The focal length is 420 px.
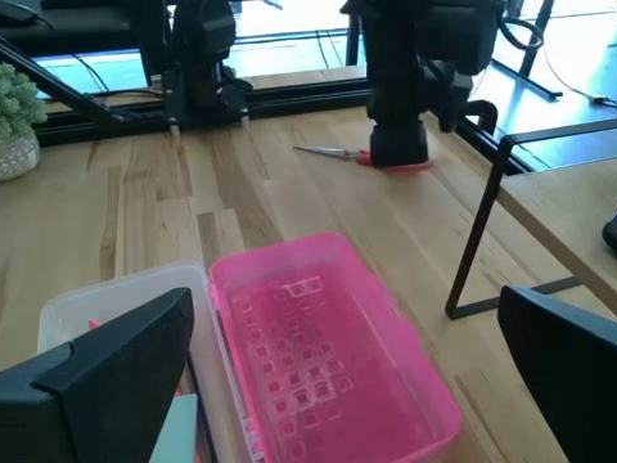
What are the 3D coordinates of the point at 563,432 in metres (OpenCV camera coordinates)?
(0.052, 0.041, 0.083)

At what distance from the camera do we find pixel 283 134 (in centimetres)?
64.4

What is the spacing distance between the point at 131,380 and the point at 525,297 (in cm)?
8.6

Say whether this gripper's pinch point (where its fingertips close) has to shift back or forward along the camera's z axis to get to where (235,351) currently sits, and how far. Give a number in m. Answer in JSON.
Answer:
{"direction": "forward", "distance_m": 0.223}

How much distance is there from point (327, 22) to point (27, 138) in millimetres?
3224

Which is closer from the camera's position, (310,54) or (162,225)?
(162,225)

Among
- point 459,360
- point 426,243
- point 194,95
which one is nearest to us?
point 459,360

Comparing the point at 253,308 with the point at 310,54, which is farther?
the point at 310,54

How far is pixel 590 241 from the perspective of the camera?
0.788 ft

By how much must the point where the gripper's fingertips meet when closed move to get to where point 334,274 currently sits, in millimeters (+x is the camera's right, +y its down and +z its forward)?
(15, 24, 305)

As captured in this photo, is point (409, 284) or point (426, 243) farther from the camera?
point (426, 243)

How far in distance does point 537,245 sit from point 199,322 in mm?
367

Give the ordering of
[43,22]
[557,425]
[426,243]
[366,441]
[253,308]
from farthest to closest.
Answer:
[43,22]
[426,243]
[253,308]
[366,441]
[557,425]

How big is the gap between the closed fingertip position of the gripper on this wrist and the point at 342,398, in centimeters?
23.4

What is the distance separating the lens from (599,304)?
39.3 centimetres

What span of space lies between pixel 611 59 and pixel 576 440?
13.858 feet

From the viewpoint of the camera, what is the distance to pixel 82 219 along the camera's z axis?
1.581ft

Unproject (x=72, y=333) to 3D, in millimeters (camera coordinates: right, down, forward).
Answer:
(-205, 89, 358)

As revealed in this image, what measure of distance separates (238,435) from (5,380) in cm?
25.8

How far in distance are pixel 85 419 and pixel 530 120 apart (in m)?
3.06

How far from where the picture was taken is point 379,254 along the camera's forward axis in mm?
443

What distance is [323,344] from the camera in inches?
13.91

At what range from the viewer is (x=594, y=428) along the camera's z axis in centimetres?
7.5

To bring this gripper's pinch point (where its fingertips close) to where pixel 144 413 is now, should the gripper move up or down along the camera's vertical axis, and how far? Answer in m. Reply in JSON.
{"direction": "down", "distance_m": 0.017}

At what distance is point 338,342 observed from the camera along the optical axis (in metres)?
0.35

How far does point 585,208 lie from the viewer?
0.26 m

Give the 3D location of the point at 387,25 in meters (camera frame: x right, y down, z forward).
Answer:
(0.083, -0.216, 0.434)
